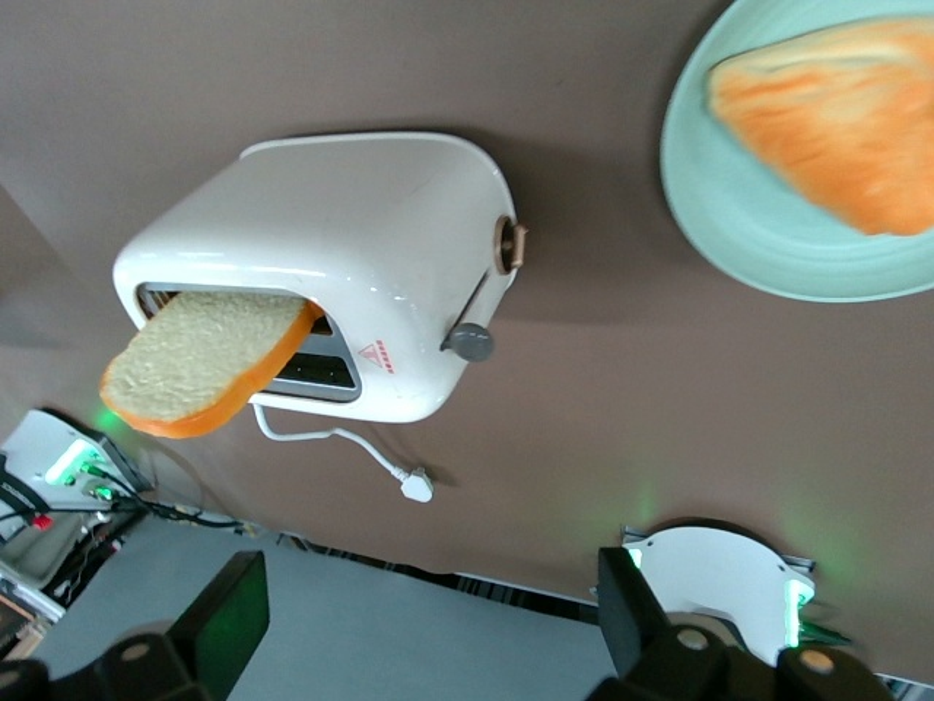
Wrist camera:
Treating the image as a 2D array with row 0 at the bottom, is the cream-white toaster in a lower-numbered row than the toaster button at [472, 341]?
no
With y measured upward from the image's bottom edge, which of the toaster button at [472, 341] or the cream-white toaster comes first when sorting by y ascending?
the toaster button
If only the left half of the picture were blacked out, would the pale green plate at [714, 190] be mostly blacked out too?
no
